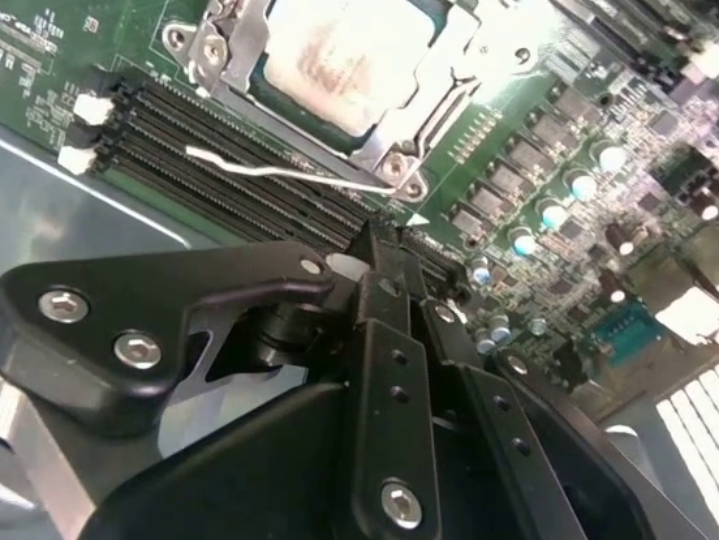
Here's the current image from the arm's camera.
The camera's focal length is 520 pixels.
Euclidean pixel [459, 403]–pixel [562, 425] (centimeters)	2.4
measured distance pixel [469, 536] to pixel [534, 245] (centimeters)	13.9
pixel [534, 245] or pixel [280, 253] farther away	pixel [534, 245]
